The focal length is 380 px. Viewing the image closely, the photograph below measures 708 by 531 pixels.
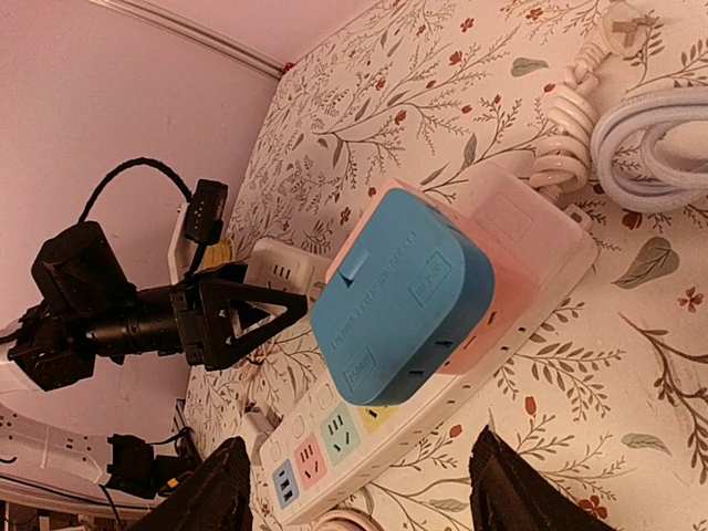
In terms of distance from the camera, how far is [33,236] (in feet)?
1.670

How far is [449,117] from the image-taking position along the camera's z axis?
0.270 m

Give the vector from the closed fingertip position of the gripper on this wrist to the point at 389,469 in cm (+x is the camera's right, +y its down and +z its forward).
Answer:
(2.1, 8.4, 13.1)

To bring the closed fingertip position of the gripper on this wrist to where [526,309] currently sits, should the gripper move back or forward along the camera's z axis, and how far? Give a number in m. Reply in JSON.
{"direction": "forward", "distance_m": 0.062}

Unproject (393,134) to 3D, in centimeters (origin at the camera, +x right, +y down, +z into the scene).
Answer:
(3.3, -11.6, 32.4)

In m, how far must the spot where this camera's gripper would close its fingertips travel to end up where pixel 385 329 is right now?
0.038

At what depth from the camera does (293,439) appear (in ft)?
0.876

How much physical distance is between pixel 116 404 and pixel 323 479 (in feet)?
2.029

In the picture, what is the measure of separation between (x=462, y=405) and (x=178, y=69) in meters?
0.769

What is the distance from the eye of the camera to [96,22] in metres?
0.517

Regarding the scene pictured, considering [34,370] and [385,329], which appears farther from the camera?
[34,370]

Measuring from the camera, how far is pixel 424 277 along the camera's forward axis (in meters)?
0.104

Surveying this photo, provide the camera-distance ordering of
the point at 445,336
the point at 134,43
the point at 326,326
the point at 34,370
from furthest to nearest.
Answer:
the point at 134,43, the point at 34,370, the point at 326,326, the point at 445,336

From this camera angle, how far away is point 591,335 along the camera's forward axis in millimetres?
151

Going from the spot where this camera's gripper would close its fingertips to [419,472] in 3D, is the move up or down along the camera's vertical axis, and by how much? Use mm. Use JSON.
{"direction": "down", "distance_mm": 76}

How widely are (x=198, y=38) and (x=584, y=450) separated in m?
0.850

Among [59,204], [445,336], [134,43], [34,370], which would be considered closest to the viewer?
[445,336]

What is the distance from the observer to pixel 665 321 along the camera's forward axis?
0.124 meters

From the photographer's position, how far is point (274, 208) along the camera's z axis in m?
0.502

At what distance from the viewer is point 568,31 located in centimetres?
19.4

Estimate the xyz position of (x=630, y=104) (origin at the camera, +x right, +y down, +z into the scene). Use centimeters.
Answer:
(12.0, -7.0, 12.5)

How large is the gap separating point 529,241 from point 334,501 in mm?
220

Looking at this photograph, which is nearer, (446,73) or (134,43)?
(446,73)

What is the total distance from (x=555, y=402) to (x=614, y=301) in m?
0.055

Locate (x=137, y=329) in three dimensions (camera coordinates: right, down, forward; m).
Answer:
(-0.181, 0.054, 0.275)

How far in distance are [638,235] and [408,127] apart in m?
0.214

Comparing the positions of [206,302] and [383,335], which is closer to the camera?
[383,335]
